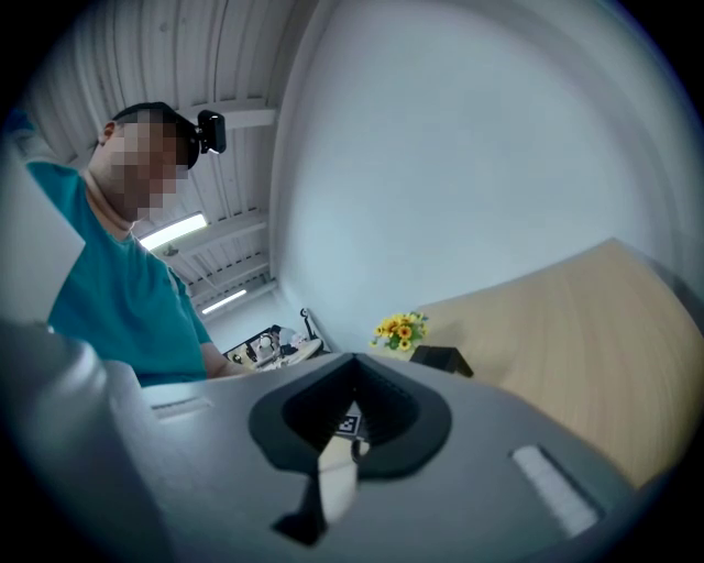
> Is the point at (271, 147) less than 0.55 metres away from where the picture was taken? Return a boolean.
False
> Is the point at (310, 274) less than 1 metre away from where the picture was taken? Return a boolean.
False
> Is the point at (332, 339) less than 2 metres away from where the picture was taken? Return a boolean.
False
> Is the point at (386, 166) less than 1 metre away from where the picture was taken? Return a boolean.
True
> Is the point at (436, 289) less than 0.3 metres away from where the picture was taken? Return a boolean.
False
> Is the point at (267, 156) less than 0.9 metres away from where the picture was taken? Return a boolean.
False
